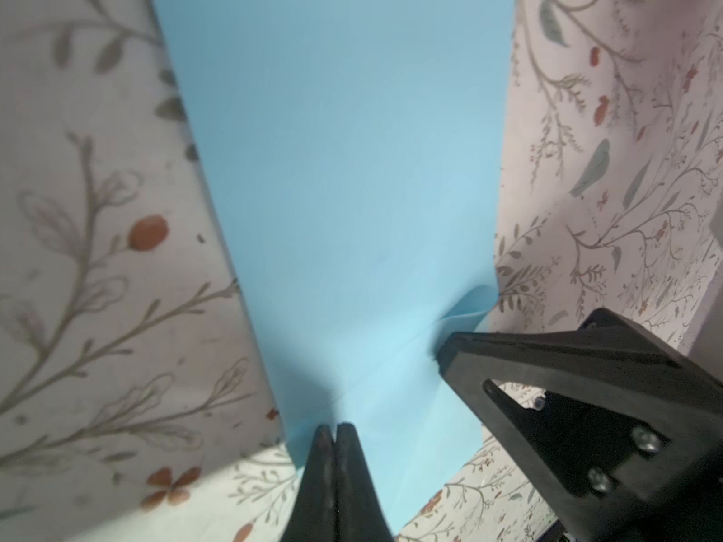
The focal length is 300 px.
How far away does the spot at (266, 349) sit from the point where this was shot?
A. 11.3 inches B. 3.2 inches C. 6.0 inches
B
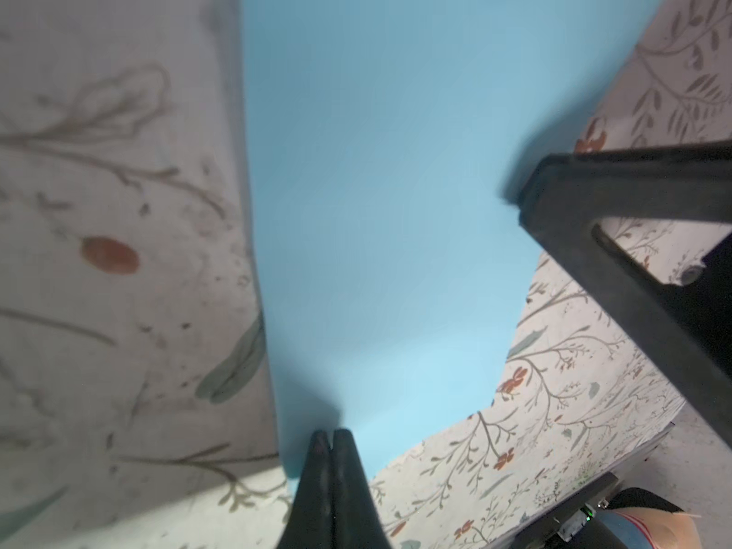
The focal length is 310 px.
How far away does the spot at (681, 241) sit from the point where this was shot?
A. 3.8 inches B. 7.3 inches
B
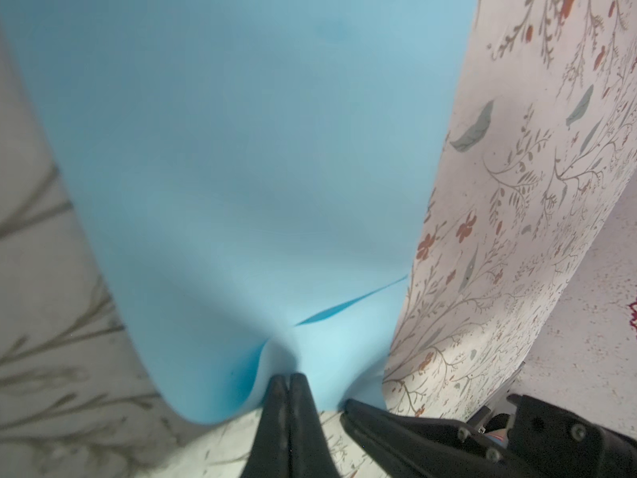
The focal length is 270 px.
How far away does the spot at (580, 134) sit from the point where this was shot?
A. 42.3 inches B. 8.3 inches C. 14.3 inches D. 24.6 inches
B
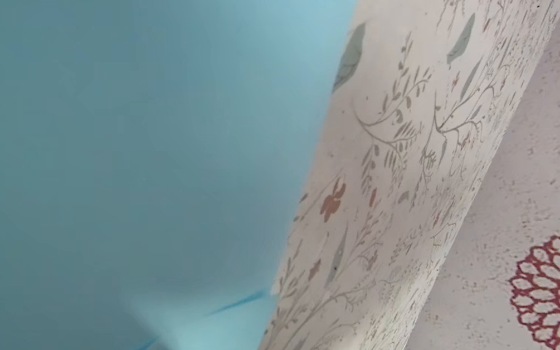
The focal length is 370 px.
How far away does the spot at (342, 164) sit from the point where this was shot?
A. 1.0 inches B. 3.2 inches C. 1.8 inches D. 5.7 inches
D
